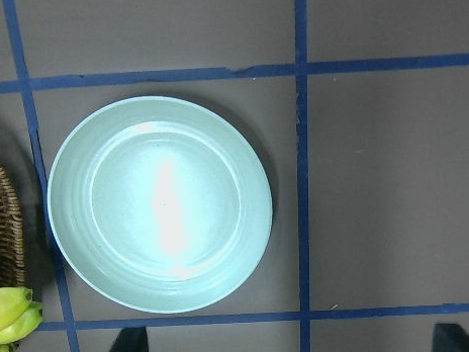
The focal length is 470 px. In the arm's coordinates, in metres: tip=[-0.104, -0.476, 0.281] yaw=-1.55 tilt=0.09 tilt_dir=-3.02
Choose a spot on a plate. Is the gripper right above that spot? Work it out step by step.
Plate: at (161, 200)
Spot straight below the gripper: (272, 172)
Gap right in the picture ≈ -0.100 m
Gap up in the picture ≈ -0.023 m
Picture right, in the arm's axes = (cos(yaw), sin(yaw)) = (cos(-1.55), sin(-1.55)) = (0.021, -1.000)
Picture up, in the arm's axes = (-sin(yaw), cos(yaw)) = (1.000, 0.021)
Move = gap right × picture right + gap up × picture up = -0.100 × (0.021, -1.000) + (-0.023) × (1.000, 0.021) = (-0.025, 0.100) m
Goal = tip + move = (-0.104, -0.476) + (-0.025, 0.100) = (-0.129, -0.376) m
Length of the move = √((-0.025)² + 0.100²) = 0.103 m
Lined up (within 0.02 m)? 0.103 ≥ 0.02, so no
